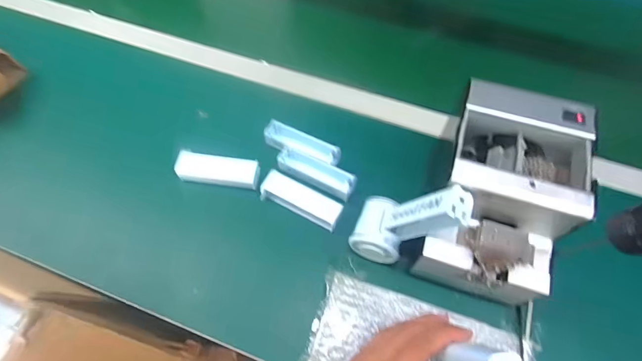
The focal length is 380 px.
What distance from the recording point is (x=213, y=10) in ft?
7.760

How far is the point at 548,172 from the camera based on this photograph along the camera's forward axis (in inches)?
15.57

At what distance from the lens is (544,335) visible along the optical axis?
0.579m

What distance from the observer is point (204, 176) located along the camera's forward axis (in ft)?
1.581

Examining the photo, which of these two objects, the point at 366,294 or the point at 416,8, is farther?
the point at 416,8

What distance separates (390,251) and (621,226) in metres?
0.205

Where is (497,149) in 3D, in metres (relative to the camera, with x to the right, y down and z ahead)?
(0.185, -0.033, 0.395)

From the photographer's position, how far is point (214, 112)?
1.839ft

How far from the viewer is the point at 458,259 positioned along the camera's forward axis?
38.0 centimetres

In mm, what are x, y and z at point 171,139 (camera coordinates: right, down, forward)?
(-221, -61, 557)

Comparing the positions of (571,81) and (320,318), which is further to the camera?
(571,81)

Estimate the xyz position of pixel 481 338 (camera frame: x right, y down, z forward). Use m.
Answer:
(0.173, 0.169, 0.405)

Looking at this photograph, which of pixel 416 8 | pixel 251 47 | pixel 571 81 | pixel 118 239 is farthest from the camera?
pixel 251 47

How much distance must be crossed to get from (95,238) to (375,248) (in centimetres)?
37.6

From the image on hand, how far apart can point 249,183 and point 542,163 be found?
340mm

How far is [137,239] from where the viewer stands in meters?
0.519

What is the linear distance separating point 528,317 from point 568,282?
0.660ft

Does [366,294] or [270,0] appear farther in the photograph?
[270,0]

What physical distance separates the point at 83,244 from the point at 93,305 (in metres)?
0.082

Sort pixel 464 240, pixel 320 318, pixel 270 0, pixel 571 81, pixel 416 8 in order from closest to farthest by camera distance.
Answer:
pixel 464 240 < pixel 320 318 < pixel 571 81 < pixel 416 8 < pixel 270 0

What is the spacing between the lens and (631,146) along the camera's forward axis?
59.1cm

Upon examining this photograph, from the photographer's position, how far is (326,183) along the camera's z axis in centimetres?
47.5

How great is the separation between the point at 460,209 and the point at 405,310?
0.152m
